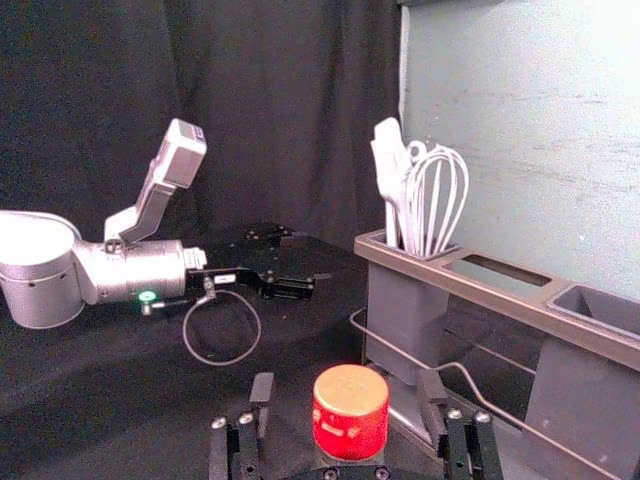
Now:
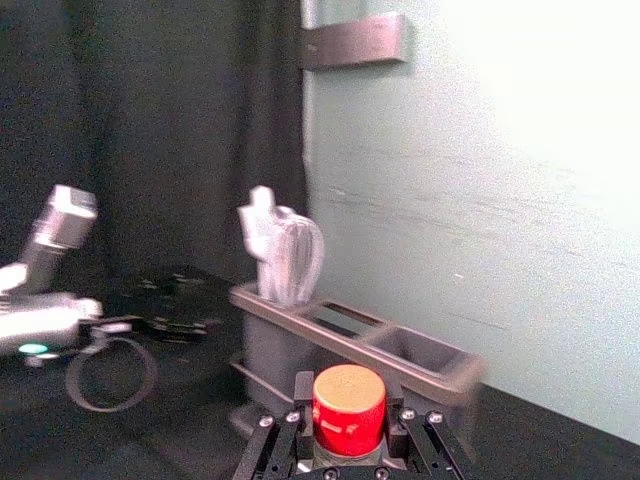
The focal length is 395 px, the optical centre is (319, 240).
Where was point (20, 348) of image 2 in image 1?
[134, 295]
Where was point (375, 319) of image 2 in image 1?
[541, 275]
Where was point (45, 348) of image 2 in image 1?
[155, 296]
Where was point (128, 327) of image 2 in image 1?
[234, 279]
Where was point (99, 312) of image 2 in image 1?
[206, 261]
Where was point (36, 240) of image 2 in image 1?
[149, 178]
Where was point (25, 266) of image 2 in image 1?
[137, 208]
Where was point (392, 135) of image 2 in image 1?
[505, 74]
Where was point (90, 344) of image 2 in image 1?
[198, 294]
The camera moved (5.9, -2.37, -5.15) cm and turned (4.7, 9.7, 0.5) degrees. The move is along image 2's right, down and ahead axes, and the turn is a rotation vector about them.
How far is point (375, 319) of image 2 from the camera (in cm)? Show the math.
In image 1: (541, 275)
Lens distortion: small
With the camera's turn undone = (541, 275) rotated by (-4.7, -9.7, -0.5) degrees = (462, 303)
Disparity in x = 462 - 375 = 87 px
Pixels from centre = 462 - 319 = 143 px
Depth = (focal length * move right - pixels from centre * move ahead) / disparity = (395 * 5.9 - 143 * (-5.15)) / 87 = (2330.5 - (-736.45)) / 87 = 3066.95 / 87 = 35.3 cm
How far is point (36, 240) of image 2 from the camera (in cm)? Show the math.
In image 1: (149, 178)
Lens distortion: small
With the camera's turn undone = (149, 178) rotated by (-4.7, -9.7, -0.5) degrees = (64, 209)
Disparity in y = 209 - 240 = -31 px
Pixels from centre = 209 - 240 = -31 px
Depth = (focal length * move down - pixels from centre * move ahead) / disparity = (395 * (-2.37) - (-31) * (-5.15)) / (-31) = (-936.15 - 159.65) / (-31) = -1095.8 / (-31) = 35.3 cm
